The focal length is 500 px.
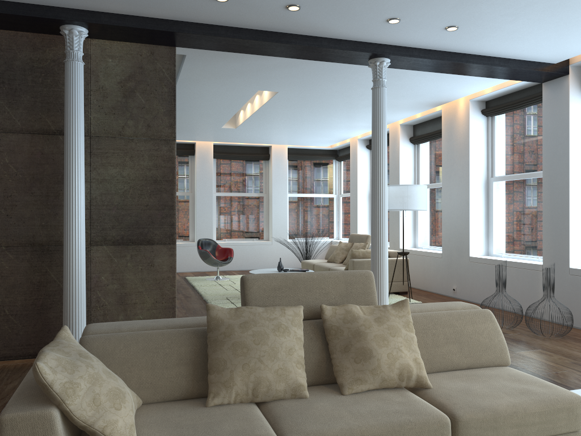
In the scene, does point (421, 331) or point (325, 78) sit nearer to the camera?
point (421, 331)

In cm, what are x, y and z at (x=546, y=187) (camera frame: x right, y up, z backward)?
(310, 37, -610)

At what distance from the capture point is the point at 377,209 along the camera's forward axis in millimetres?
5196

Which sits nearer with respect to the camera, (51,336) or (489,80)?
(51,336)

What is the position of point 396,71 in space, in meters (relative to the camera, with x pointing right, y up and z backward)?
(1.27, 1.75, -6.02)

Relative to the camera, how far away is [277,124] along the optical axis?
9358mm

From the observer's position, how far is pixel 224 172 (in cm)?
1221

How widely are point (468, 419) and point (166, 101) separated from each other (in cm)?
383

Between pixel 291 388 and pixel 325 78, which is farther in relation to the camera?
pixel 325 78

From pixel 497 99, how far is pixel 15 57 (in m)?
6.16

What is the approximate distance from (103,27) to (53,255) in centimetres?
205

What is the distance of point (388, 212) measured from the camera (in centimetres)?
1054

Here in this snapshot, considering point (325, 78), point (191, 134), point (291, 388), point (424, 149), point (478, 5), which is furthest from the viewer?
point (191, 134)

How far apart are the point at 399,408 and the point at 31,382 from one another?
1.57 m

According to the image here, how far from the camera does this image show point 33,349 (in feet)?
14.7

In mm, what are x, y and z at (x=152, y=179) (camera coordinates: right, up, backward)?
(-1317, 371, -4797)

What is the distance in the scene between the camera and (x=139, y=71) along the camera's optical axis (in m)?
4.76

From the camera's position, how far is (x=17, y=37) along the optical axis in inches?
175

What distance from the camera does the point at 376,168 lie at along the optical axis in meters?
5.21

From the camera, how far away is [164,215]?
4830 mm

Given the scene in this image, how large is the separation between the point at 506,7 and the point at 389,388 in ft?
11.0

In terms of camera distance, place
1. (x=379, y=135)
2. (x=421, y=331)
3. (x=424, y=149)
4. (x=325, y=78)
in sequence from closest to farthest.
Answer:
(x=421, y=331)
(x=379, y=135)
(x=325, y=78)
(x=424, y=149)

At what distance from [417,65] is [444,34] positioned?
2.09 feet
